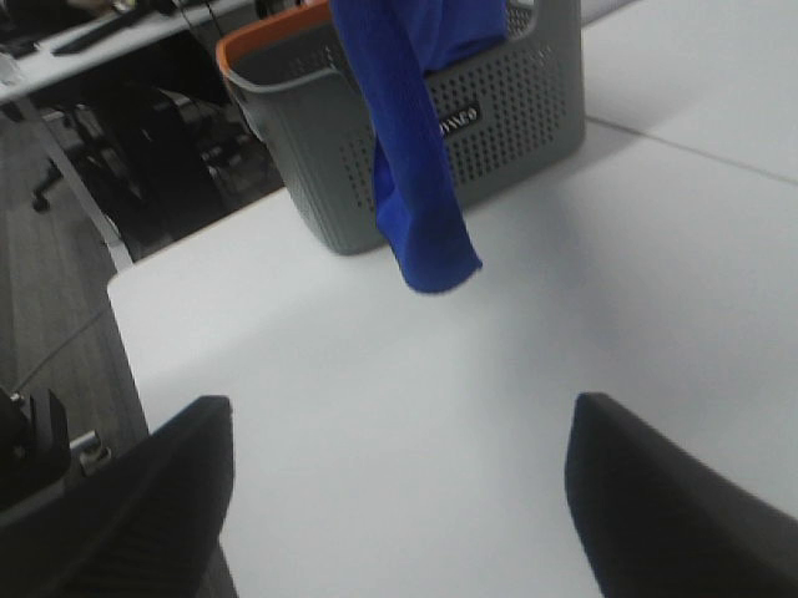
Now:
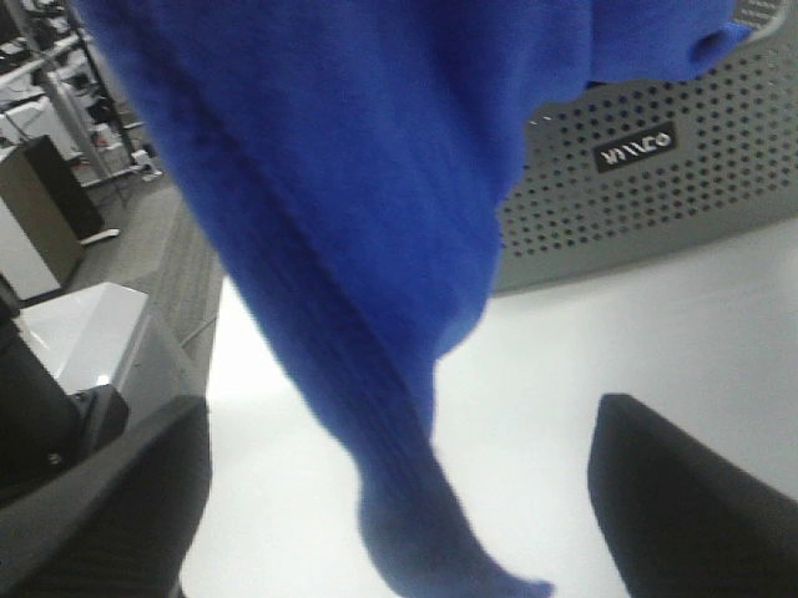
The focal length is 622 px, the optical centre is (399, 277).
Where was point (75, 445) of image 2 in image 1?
[32, 438]
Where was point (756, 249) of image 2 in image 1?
[542, 180]
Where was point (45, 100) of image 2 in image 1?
out of view
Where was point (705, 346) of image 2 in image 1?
[526, 241]
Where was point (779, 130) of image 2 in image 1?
[542, 100]
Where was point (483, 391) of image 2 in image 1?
[389, 304]
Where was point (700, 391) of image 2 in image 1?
[530, 266]
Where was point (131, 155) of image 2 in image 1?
out of view
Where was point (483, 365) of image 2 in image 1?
[383, 289]
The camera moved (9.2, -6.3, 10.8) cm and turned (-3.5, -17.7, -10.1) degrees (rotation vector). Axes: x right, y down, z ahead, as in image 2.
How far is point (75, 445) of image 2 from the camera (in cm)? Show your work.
In image 1: (32, 438)
Lens distortion: small
Without the rotation = (32, 438) rotated by (3.5, 17.7, 10.1) degrees = (243, 339)
Shift in x = 243 - 75 = 168 px
Pixels from centre = 243 - 399 = -156 px
Depth = (focal length * move right - pixels from centre * move ahead) / shift = (622 * 9.2 - (-156) * 10.8) / 168 = (5722.4 - (-1684.8)) / 168 = 7407.2 / 168 = 44.1 cm
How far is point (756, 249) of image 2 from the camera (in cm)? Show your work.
In image 1: (542, 180)
Lens distortion: small
Without the rotation = (542, 180) rotated by (3.5, 17.7, 10.1) degrees = (792, 174)
Shift in y = 174 - 249 = -75 px
Pixels from centre = 174 - 277 = -103 px
Depth = (focal length * move down - pixels from centre * move ahead) / shift = (622 * (-6.3) - (-103) * 10.8) / (-75) = (-3918.6 - (-1112.4)) / (-75) = -2806.2 / (-75) = 37.4 cm
